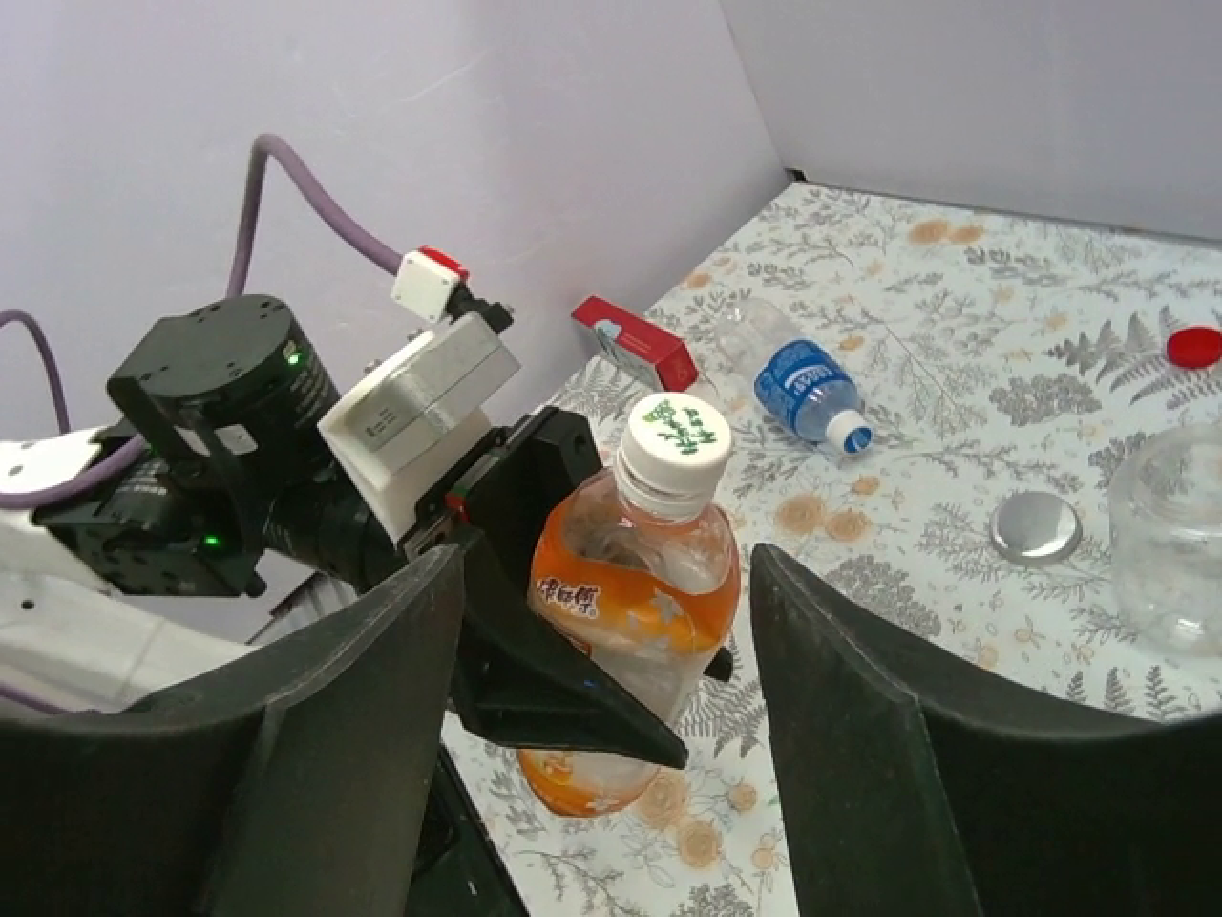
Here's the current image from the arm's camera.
- If the orange-liquid bottle @ [634, 574] were nudged slightly to the left from the camera's view, would the orange-liquid bottle @ [634, 574] and the silver cap @ [1033, 526] end up further apart or closer together?
- further apart
- If this scene were split into depth-ordered layers for compositing, would the layer for the white cap @ [676, 440] sit above the layer for the blue-labelled bottle @ [795, 377]?
- yes
- Which word wrongly describes where the silver cap @ [1033, 526] is relative to the orange-liquid bottle @ [634, 574], right or left?
- left
